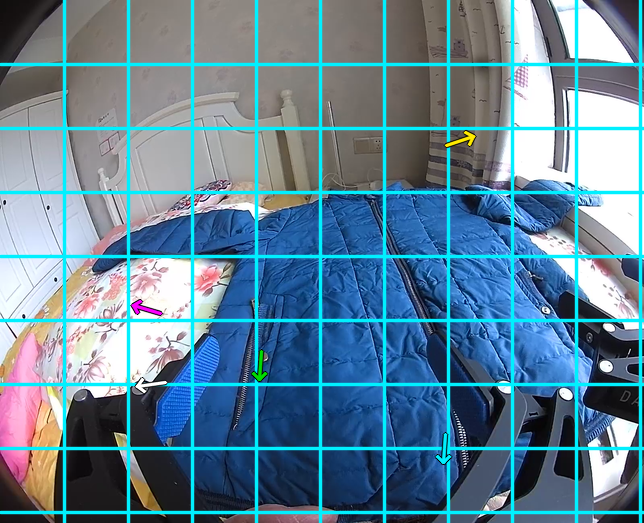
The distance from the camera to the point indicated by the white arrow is 6.0 cm.
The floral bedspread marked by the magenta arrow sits 31.6 cm from the camera.
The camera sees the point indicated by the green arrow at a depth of 21.9 cm.
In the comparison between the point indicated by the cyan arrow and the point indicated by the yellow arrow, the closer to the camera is the point indicated by the cyan arrow.
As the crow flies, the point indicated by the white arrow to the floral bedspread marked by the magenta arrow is 35.6 cm.
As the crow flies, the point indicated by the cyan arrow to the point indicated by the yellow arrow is 95.9 cm.
